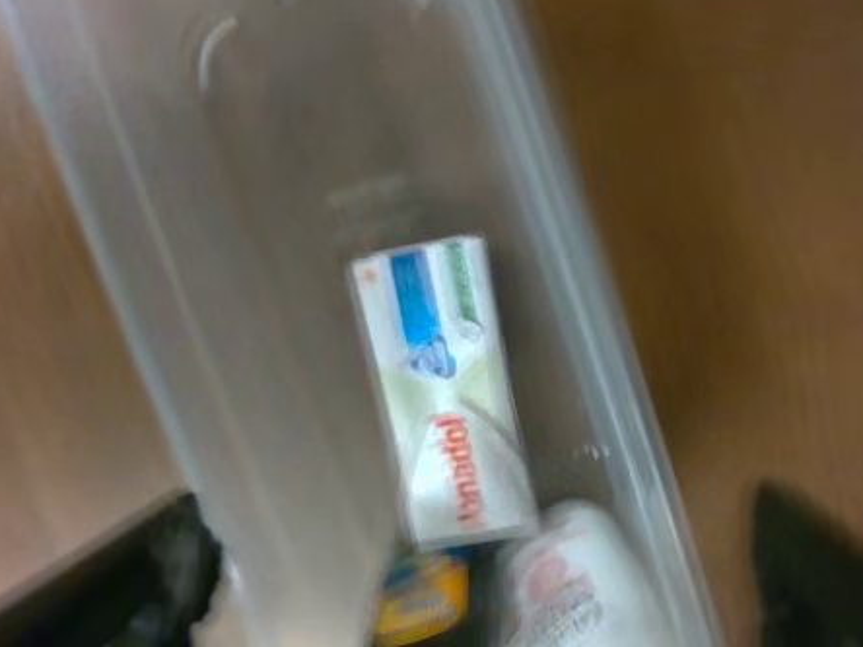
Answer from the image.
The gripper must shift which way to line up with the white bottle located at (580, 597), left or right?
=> Right.
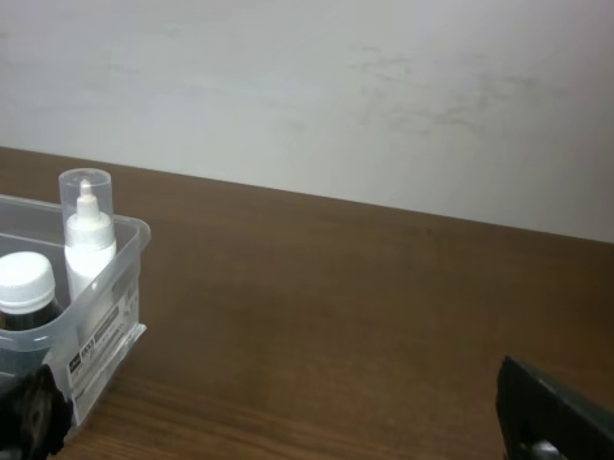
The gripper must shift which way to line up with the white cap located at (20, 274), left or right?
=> Left.
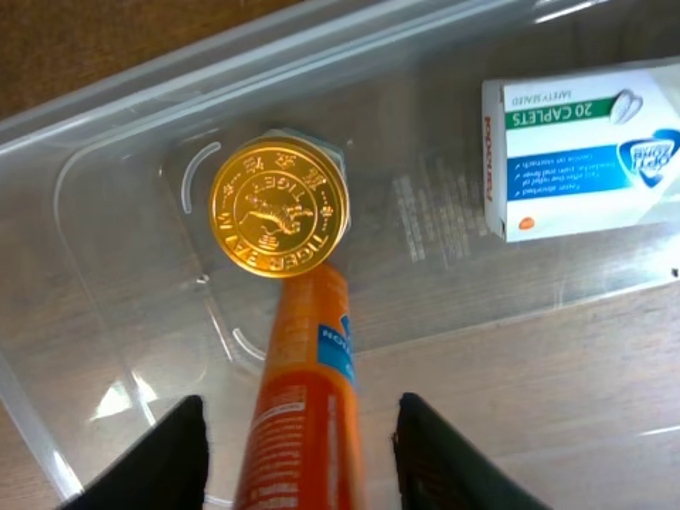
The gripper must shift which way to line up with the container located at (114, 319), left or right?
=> Left.
